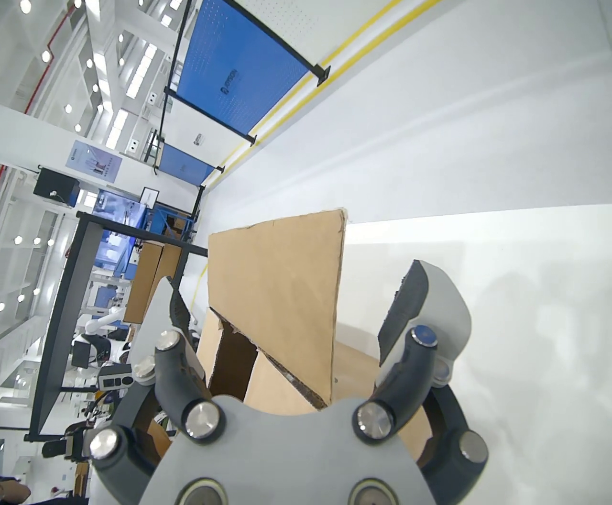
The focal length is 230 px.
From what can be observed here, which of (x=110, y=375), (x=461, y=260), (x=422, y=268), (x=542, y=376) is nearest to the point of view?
(x=422, y=268)

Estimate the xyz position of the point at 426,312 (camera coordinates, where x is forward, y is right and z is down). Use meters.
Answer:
(0.079, 0.043, 0.021)

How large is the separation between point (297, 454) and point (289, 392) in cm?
14.0

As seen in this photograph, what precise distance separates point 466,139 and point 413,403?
109.1cm

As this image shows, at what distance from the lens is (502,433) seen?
7.26 inches

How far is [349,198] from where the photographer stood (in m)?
1.294

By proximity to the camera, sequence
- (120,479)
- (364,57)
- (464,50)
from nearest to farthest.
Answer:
(120,479) → (464,50) → (364,57)

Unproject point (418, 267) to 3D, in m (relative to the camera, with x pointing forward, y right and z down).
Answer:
(0.096, 0.049, 0.006)

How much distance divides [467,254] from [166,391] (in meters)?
0.285

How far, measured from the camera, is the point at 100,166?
3.466m

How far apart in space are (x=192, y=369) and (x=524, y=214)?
11.67 inches

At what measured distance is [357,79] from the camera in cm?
158.0

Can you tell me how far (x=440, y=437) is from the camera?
0.065m

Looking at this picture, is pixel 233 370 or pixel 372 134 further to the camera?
pixel 372 134

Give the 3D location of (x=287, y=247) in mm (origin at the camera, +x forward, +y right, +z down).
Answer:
(179, -10, -3)

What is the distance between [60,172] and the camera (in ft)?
10.521

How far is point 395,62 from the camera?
131.9 cm

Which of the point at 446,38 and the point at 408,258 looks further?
the point at 446,38

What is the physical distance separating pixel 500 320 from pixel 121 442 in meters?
0.278

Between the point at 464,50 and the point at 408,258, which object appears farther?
the point at 464,50

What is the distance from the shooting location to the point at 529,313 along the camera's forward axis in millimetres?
192

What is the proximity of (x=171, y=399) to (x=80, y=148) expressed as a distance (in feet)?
16.085

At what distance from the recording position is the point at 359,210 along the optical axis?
1.204 meters
